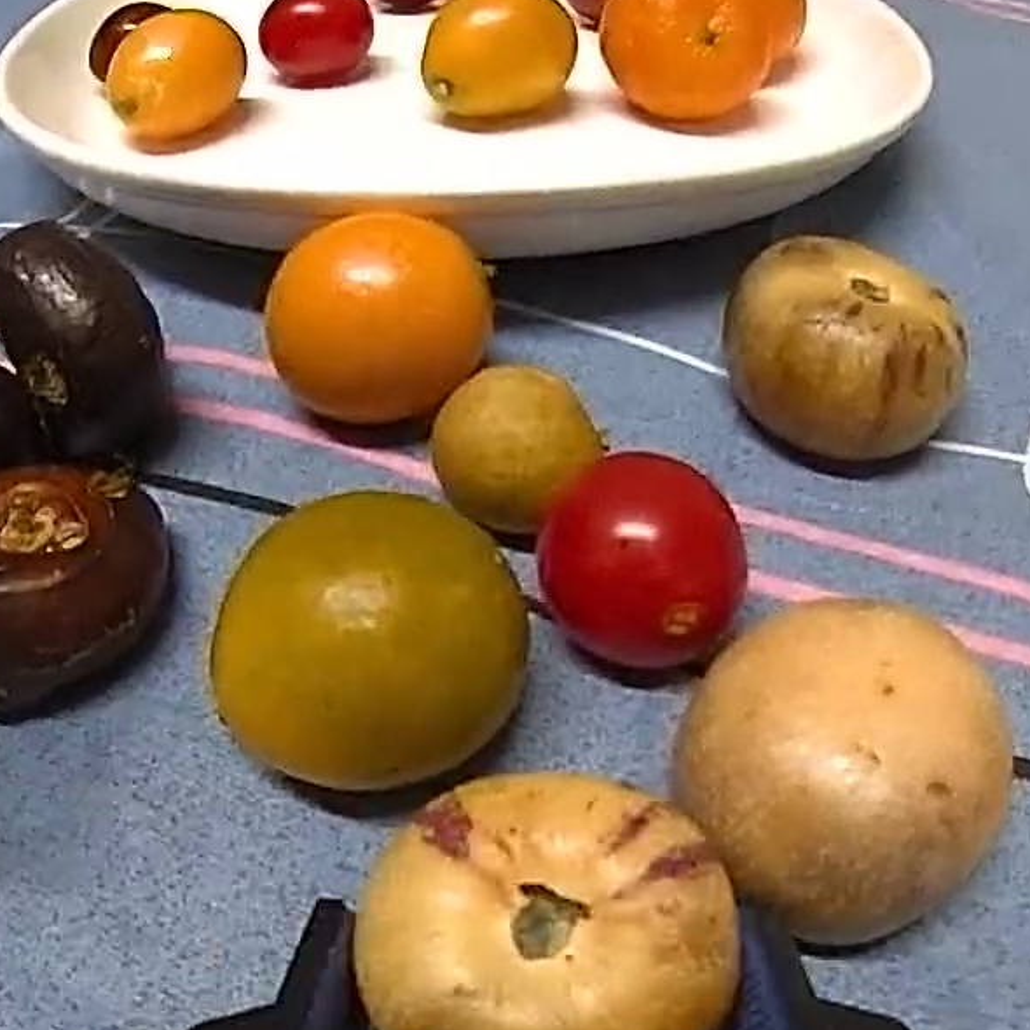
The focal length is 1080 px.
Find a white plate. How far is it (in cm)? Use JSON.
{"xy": [376, 135], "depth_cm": 25.2}
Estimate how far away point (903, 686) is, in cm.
12.0
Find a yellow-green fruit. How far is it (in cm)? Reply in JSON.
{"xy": [367, 655], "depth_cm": 12.4}
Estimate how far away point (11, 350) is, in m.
0.16
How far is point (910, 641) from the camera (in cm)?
12.4
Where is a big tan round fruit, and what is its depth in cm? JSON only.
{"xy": [542, 931], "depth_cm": 10.4}
